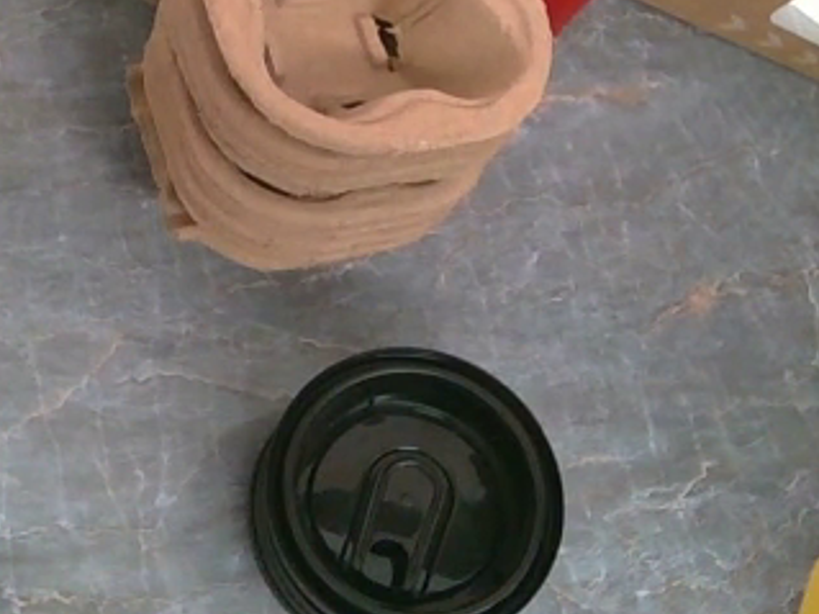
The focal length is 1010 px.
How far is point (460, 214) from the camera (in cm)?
42.3
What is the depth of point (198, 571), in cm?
34.7
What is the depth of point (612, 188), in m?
0.449
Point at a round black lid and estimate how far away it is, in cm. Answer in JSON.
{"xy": [406, 491], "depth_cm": 31.7}
